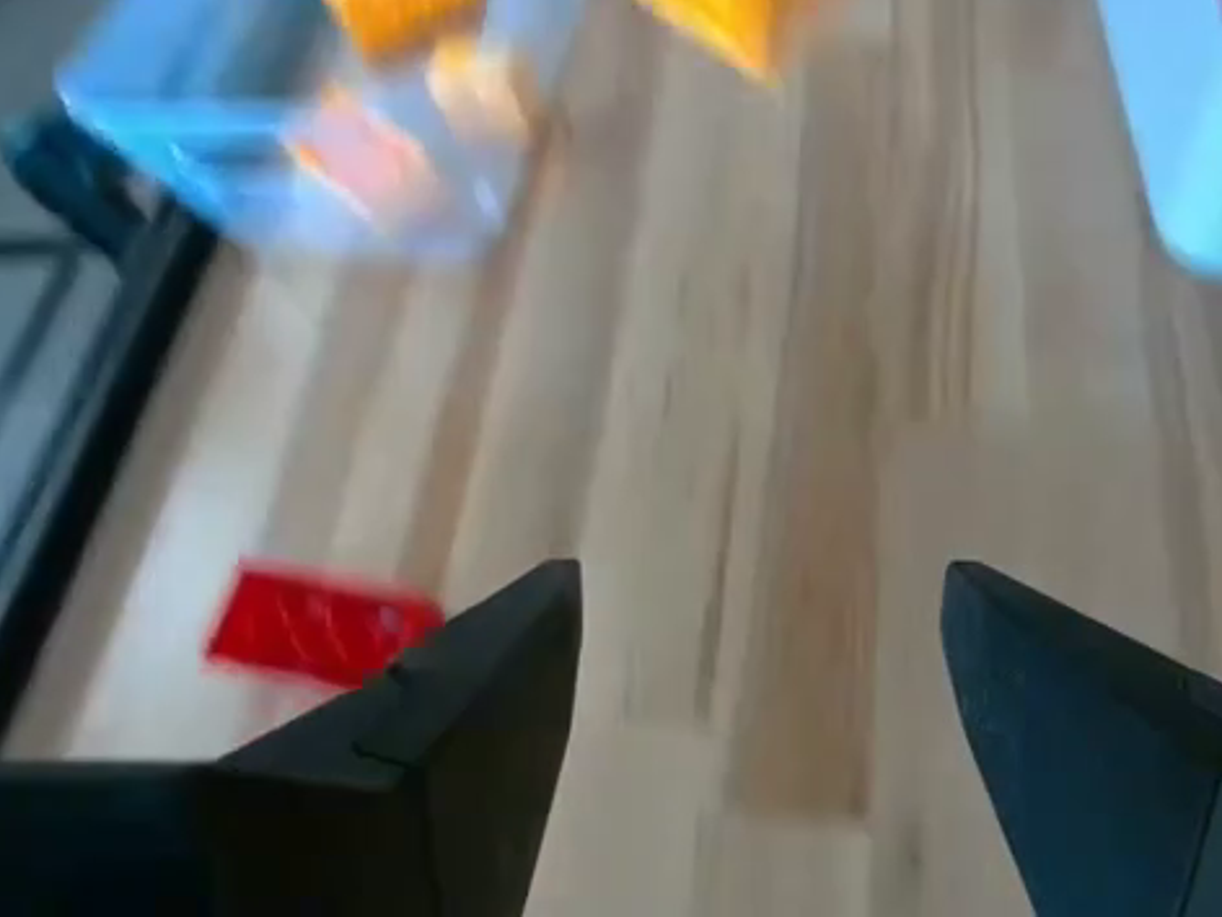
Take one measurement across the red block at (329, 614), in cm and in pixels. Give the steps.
Real size ≈ 3.3 cm
Opposite edges: (317, 680), (336, 578)
Apparent size = sqrt((336 - 317)^2 + (680 - 578)^2) = 104 px
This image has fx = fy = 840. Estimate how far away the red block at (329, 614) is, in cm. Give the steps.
Depth = focal length * real size / apparent size = 840 * 3.3 / 104 = 26.7 cm
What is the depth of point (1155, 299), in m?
0.256
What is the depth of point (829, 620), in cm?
23.3
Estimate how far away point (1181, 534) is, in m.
0.224
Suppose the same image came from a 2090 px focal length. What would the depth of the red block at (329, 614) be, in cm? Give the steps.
Depth = focal length * real size / apparent size = 2090 * 3.3 / 104 = 66.3 cm
